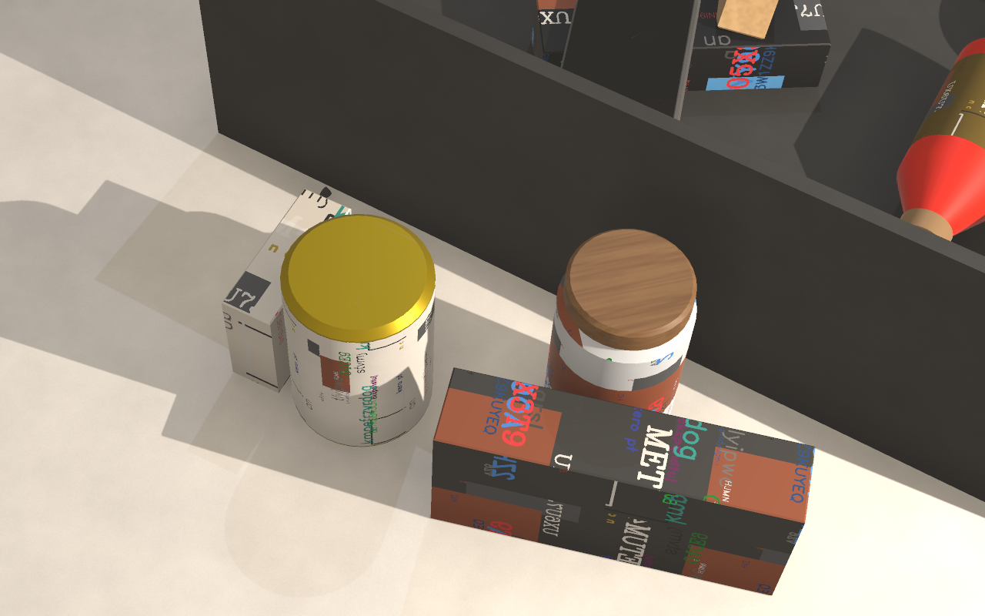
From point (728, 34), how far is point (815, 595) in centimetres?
34.0

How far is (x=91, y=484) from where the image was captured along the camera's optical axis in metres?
0.84

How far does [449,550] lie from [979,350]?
27.4cm

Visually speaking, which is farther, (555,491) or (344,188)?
(344,188)

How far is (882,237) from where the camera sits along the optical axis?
2.443 ft

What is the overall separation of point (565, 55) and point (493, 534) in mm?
286

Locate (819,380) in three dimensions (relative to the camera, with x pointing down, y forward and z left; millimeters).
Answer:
(37, 851, -168)

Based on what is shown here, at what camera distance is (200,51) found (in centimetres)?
100.3

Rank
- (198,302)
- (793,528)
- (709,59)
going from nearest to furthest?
(793,528)
(198,302)
(709,59)

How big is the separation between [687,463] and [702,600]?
9.1cm

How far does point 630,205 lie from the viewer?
82.1 cm

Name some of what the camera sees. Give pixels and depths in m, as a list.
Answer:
- bottle (949, 153): 0.907 m
- box (619, 481): 0.762 m

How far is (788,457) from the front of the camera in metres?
0.77

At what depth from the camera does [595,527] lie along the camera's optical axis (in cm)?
80.4

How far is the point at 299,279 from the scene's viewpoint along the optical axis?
782 millimetres

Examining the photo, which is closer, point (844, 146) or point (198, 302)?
point (198, 302)

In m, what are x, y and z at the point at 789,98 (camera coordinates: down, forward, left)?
(-0.127, 1.000, -0.180)

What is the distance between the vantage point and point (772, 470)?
0.77 m
